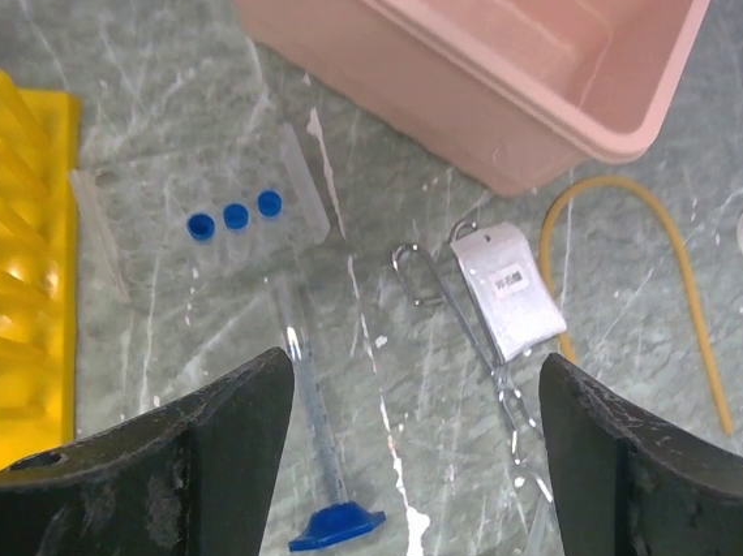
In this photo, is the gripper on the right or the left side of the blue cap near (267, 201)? Right
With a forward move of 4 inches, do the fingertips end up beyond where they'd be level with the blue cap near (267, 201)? No
